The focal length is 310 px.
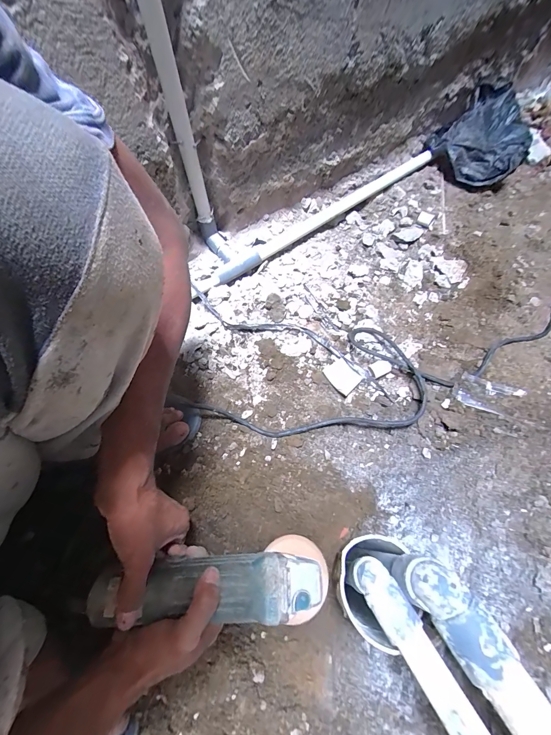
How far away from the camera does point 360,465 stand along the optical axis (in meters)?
0.48

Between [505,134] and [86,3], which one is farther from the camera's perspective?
[505,134]

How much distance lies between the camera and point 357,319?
1.985ft

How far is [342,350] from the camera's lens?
573 millimetres

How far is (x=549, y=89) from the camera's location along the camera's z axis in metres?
1.06

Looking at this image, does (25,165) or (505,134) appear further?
(505,134)

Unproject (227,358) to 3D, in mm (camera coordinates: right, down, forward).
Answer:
(-88, -16, 560)

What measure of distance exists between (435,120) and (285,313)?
0.76 m

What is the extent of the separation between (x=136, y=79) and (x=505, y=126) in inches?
36.28

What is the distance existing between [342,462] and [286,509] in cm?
11.3

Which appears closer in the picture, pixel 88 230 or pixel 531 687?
pixel 88 230

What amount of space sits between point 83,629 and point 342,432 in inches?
16.47

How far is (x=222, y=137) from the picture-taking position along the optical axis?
0.50 meters

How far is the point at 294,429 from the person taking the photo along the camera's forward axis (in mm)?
491

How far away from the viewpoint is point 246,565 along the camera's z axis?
13.68 inches

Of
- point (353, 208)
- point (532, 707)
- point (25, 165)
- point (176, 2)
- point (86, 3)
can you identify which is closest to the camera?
point (25, 165)

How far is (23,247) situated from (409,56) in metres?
0.85

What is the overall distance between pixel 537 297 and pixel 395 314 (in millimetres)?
307

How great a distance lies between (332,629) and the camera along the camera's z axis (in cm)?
42.6

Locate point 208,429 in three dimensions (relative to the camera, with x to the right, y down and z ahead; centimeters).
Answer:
(-11.0, 10.2, 50.8)

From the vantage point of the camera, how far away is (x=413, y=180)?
31.04 inches

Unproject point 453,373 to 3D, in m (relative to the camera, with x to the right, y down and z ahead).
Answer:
(0.313, 0.011, 0.541)

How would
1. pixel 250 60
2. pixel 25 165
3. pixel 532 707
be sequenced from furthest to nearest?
1. pixel 250 60
2. pixel 532 707
3. pixel 25 165
